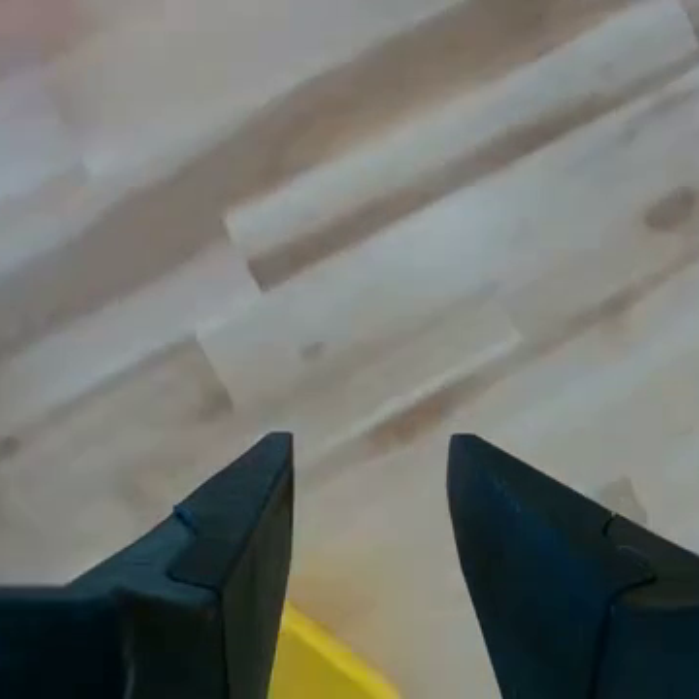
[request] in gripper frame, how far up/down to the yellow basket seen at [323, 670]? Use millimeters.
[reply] Down 215 mm
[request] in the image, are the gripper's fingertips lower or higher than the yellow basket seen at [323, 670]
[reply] Higher
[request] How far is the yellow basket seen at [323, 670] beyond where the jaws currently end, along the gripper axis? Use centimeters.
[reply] Approximately 15.8 cm
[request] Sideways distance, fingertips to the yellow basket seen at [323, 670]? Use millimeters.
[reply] Left 12 mm
